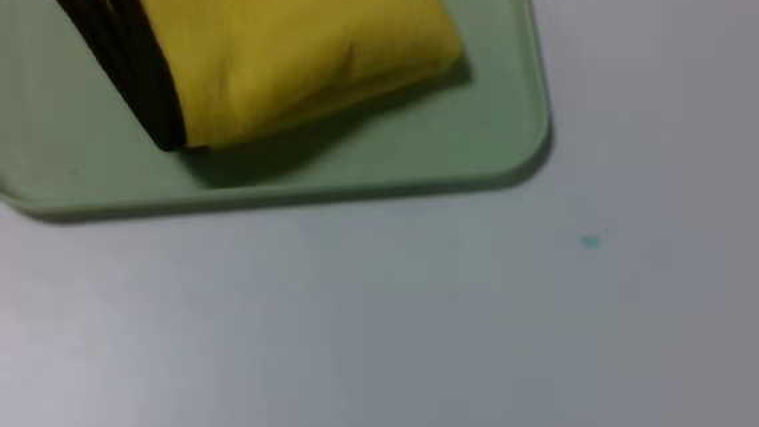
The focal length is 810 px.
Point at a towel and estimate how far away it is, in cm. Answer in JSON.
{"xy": [220, 59], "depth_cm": 33.5}
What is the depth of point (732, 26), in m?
0.432
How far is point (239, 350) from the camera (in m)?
0.356
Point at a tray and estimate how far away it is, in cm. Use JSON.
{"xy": [78, 159], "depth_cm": 36.5}
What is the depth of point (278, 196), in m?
0.374
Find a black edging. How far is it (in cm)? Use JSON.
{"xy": [120, 35], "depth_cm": 33.6}
